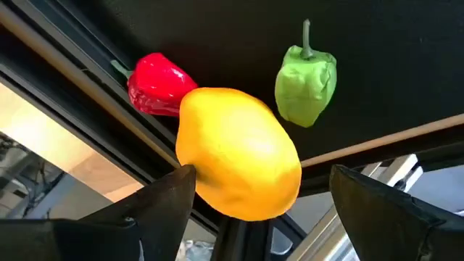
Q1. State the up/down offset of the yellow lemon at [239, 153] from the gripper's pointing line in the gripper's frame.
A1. up: 0.012 m

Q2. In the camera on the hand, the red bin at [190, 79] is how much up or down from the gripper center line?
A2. not visible

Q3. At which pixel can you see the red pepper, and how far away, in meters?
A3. [156, 86], 0.125 m

